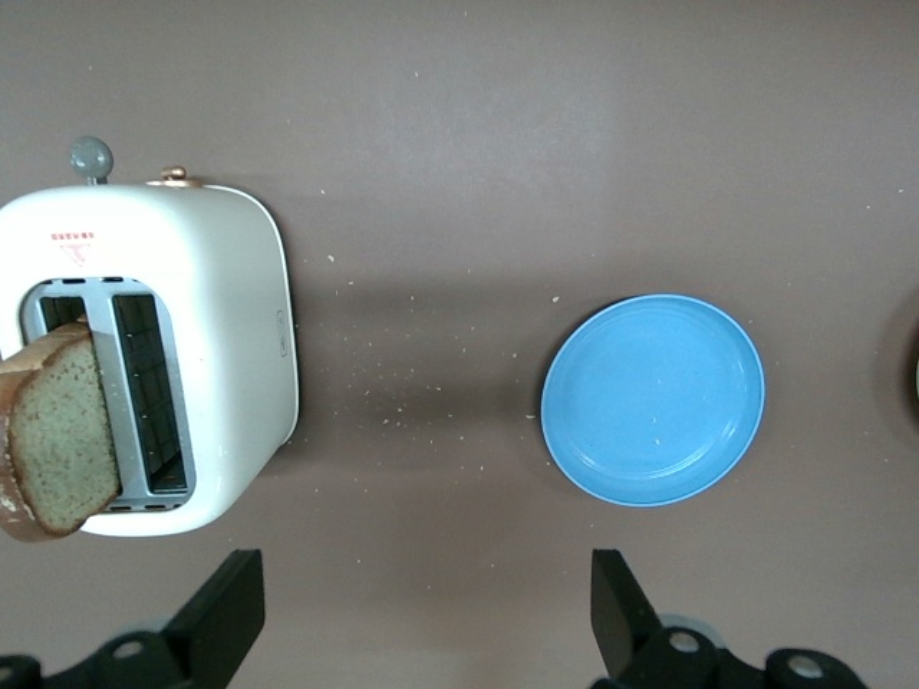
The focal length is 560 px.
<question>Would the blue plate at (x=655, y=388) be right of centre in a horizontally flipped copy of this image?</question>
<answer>no</answer>
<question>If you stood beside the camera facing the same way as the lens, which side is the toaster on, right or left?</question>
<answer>left</answer>
